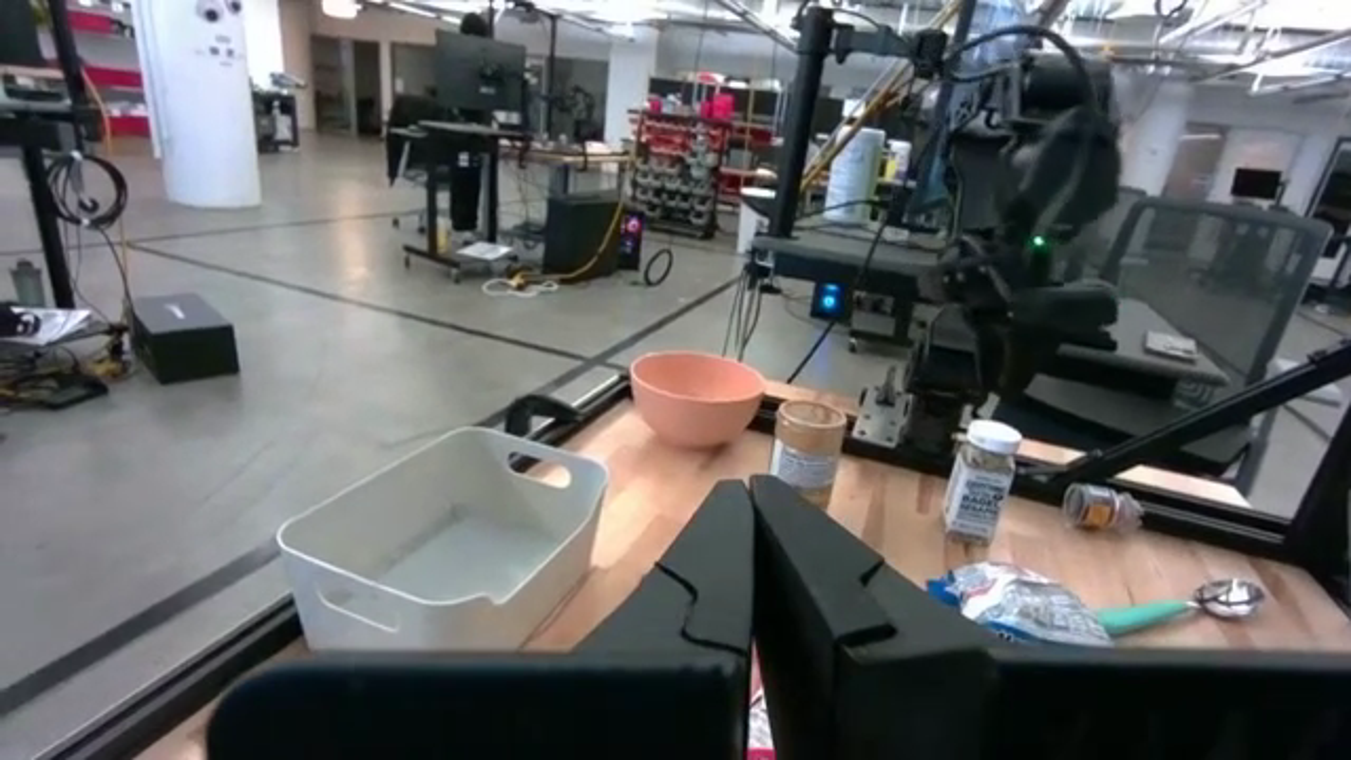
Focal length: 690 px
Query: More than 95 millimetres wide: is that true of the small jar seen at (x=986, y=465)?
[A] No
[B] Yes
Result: [A]
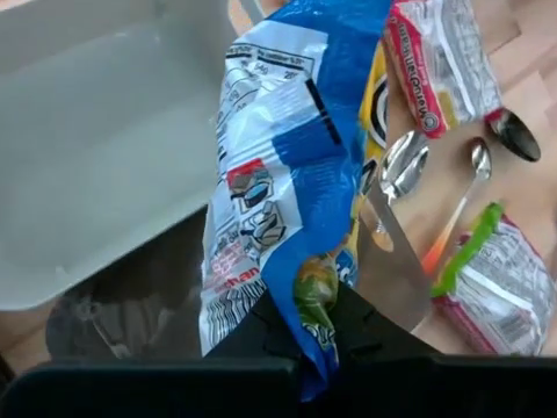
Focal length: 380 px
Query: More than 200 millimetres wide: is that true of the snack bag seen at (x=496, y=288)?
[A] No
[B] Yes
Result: [A]
